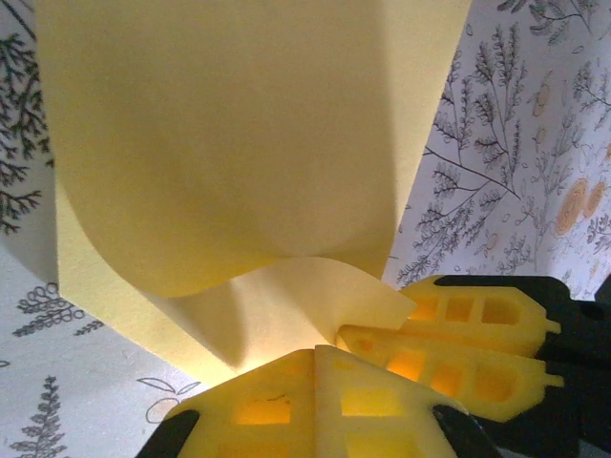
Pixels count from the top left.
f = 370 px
Along the approach vector, what's the offset from the TCP to the creased pale-yellow paper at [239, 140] (millimeters)? No need to be exact.
Answer: 15 mm.
So is the creased pale-yellow paper left of the fingers, or right of them?
Answer: Left.
